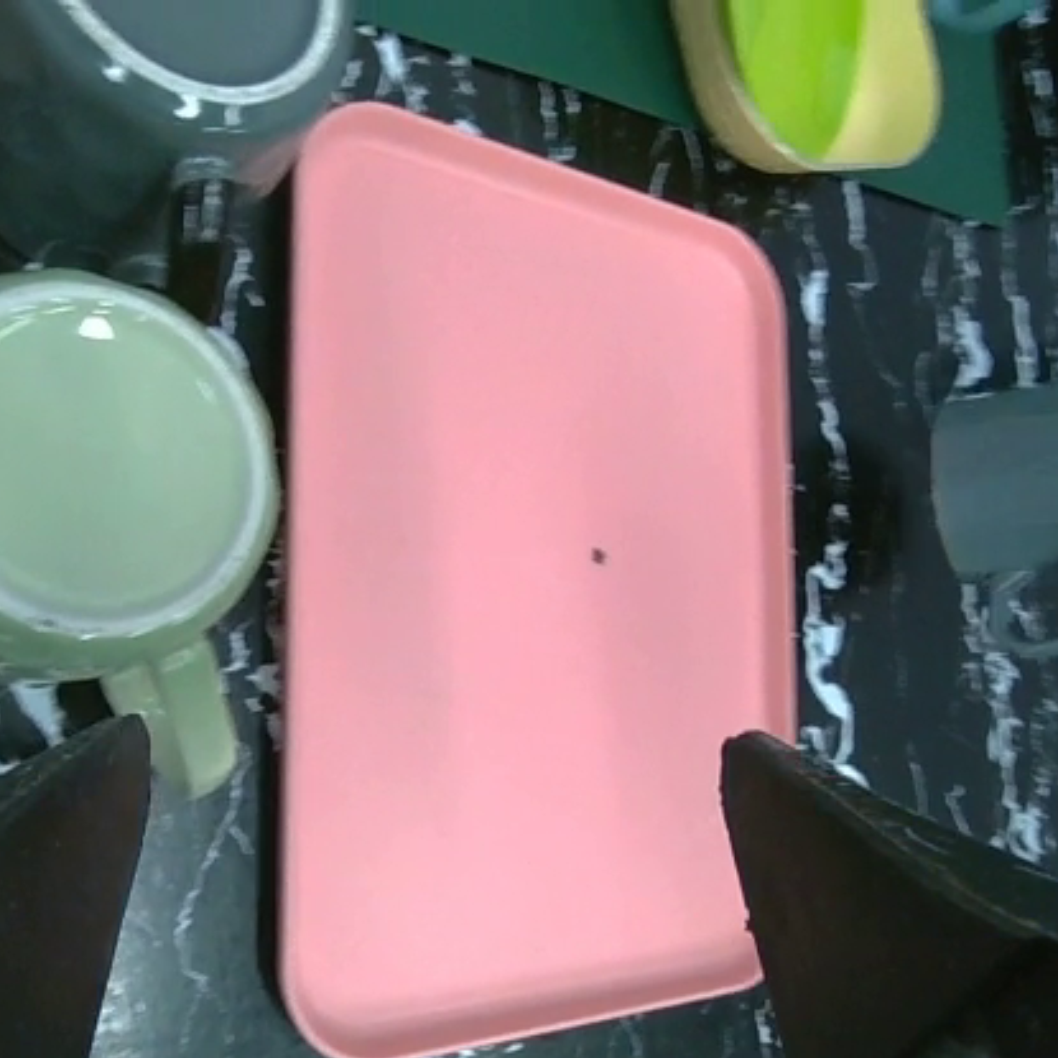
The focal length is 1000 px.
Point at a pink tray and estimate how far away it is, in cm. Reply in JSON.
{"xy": [541, 546], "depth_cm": 35.9}
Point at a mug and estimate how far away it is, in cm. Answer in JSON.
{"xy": [59, 478], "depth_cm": 19.1}
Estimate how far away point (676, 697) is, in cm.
38.8
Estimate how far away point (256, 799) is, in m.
0.30
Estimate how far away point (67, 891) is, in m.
0.12
